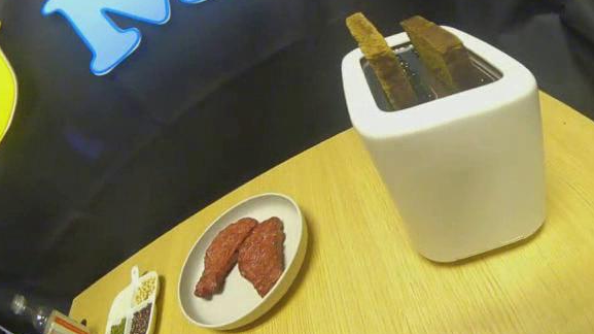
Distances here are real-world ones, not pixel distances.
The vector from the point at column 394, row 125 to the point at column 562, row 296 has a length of 18.7cm.
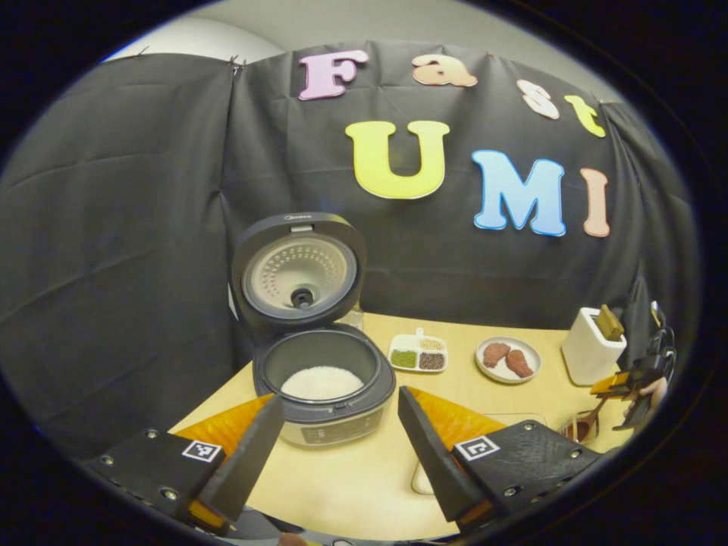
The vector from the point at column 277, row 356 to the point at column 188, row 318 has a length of 57.6cm.
